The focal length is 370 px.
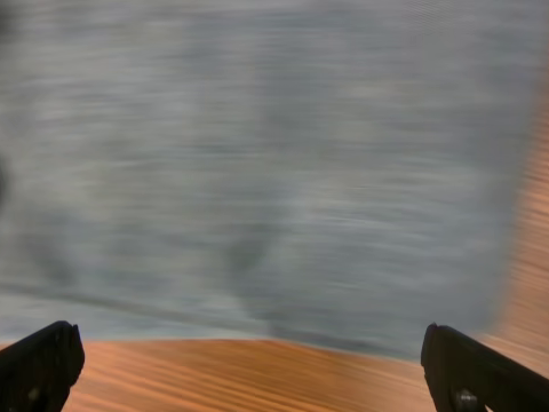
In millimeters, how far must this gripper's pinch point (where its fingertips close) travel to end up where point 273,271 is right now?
92

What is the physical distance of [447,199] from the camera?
0.563ft

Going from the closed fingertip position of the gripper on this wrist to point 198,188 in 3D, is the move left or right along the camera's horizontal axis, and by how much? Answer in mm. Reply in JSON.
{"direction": "left", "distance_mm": 31}

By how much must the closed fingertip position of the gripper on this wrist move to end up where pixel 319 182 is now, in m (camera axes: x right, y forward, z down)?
(0.027, 0.078, -0.045)

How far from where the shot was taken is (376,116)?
163 mm

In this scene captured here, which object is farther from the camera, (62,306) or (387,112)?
(62,306)

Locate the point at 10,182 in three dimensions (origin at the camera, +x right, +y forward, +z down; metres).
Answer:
(-0.136, 0.182, -0.012)

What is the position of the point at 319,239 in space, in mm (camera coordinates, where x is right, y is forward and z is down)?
(21, 180, 16)

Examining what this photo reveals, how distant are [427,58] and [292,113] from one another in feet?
0.20

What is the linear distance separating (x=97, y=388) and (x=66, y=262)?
0.08 metres

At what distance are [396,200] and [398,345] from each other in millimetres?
77

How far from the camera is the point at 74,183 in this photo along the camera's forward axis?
0.18m

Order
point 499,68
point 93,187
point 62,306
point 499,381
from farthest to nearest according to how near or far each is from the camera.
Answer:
point 62,306, point 93,187, point 499,68, point 499,381

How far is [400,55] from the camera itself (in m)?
0.16

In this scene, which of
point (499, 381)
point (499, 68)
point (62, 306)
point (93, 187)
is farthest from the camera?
point (62, 306)

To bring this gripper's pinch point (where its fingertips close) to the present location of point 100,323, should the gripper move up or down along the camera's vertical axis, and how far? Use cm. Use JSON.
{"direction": "down", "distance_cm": 3.1}

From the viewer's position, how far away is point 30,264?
195mm

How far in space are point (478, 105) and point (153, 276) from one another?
0.562 feet

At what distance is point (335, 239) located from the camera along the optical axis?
180 mm

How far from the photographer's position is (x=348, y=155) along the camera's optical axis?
6.64 inches

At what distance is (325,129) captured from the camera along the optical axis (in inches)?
6.54

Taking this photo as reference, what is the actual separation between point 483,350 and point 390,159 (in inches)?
4.07

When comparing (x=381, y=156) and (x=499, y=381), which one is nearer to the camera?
(x=499, y=381)

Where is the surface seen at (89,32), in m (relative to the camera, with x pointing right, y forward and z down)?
(-0.083, 0.160, -0.078)

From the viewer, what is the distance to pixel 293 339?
0.20 meters
